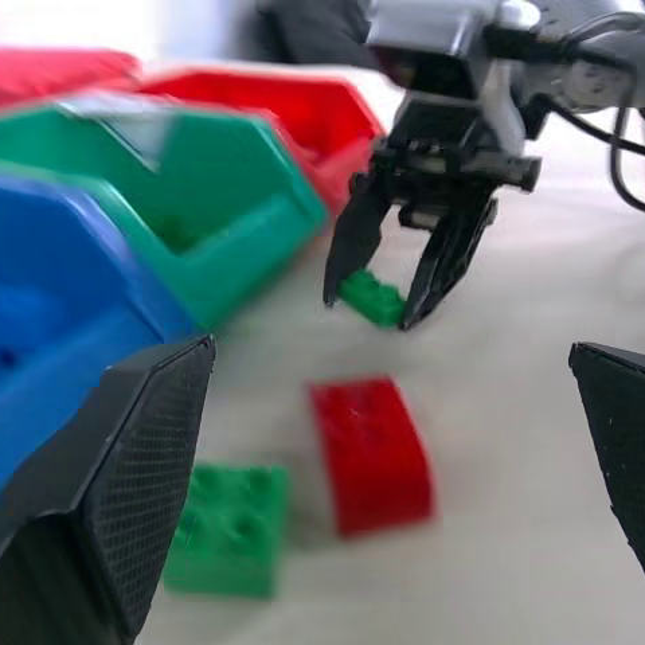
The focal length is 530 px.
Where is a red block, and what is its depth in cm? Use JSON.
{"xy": [376, 462], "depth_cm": 16.2}
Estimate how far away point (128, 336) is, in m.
0.176
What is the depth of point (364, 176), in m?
0.262
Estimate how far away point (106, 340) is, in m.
0.171
